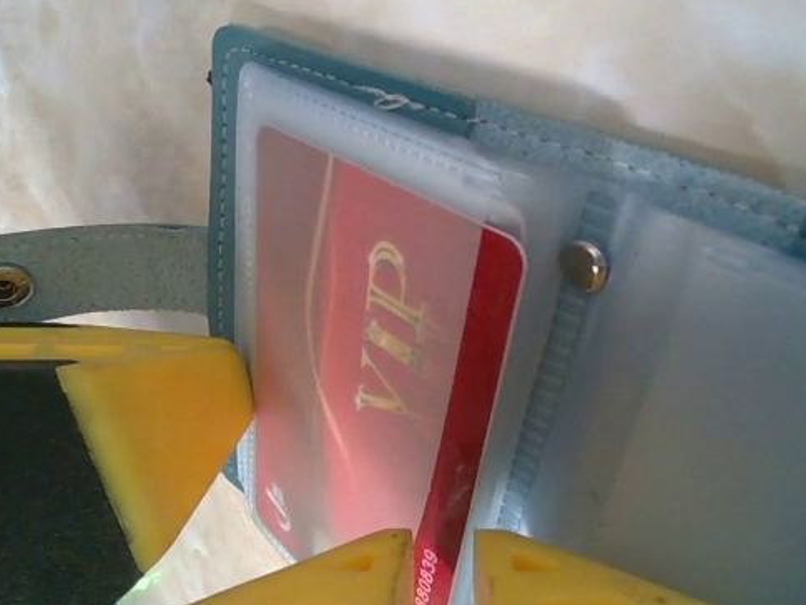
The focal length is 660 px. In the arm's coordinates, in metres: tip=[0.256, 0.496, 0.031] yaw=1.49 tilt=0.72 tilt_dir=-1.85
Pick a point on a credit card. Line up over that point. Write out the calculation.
Credit card: at (383, 423)
Going straight down, the gripper lands at: (459, 548)
Gap right in the image: about -0.015 m
Gap up in the image: about 0.016 m
Image right, in the arm's axes = (cos(yaw), sin(yaw)) = (cos(1.49), sin(1.49)) = (0.081, 0.997)
Image up, in the arm's axes = (-sin(yaw), cos(yaw)) = (-0.997, 0.081)
Move = gap right * image right + gap up * image up = -0.015 * (0.081, 0.997) + 0.016 * (-0.997, 0.081) = (-0.017, -0.014) m
Target = tip + move = (0.256, 0.496) + (-0.017, -0.014) = (0.239, 0.482) m
Length of the move = sqrt((-0.017)^2 + (-0.014)^2) = 0.022 m
Lined up already (within 0.02 m)? 0.022 >= 0.02, so no
